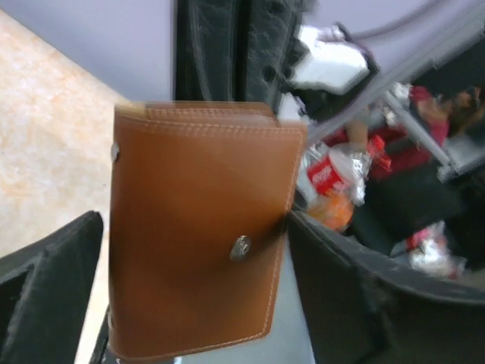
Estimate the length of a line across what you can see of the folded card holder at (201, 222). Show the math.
True size ≈ 7.0 cm
Edges: (110, 227), (284, 235)
Apparent size = sqrt((284 - 110)^2 + (235 - 227)^2) = 174 px
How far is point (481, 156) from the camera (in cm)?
405.8
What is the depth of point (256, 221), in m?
0.131
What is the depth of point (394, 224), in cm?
255.0
